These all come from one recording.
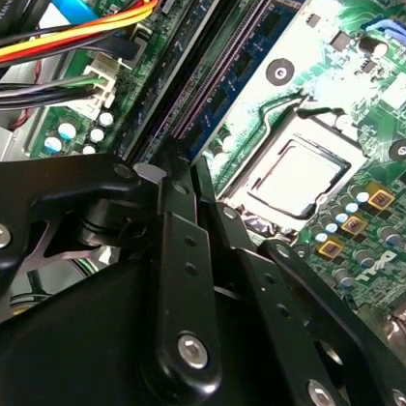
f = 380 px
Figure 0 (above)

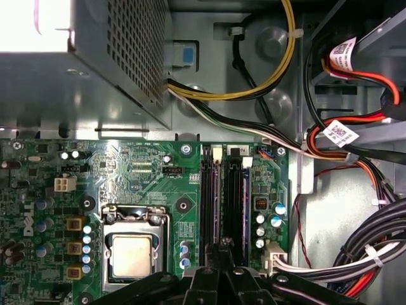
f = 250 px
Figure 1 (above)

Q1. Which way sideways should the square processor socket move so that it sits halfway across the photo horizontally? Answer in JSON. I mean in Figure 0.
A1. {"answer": "left"}

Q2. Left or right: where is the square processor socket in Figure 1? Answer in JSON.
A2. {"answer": "left"}

